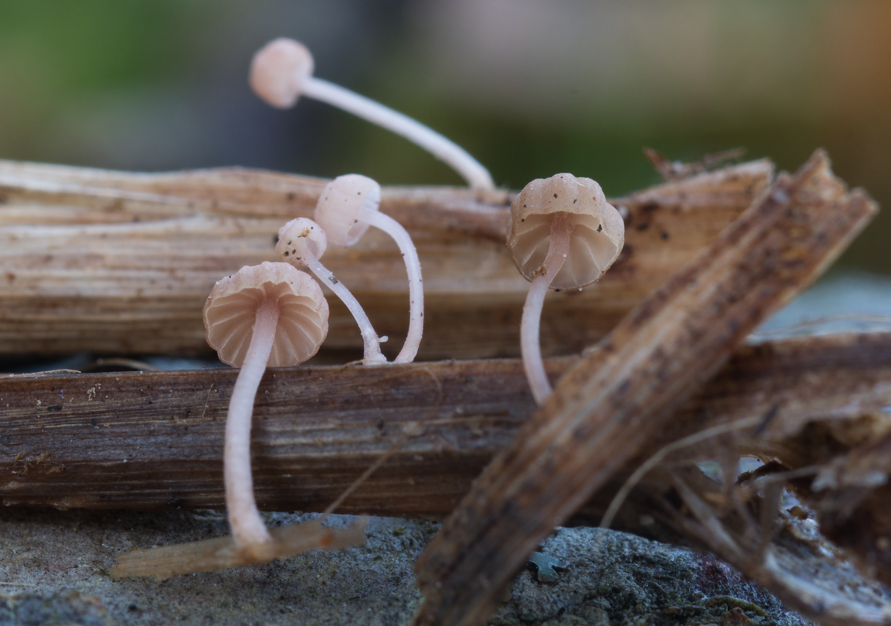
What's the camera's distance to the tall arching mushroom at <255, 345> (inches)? 1.5 in
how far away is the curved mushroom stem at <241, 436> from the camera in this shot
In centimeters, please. 3.6 cm
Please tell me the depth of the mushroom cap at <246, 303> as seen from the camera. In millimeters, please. 40 mm
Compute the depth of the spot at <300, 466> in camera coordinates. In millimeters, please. 38 mm
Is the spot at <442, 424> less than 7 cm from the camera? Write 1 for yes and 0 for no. 1
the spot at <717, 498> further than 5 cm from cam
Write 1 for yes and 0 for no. 0
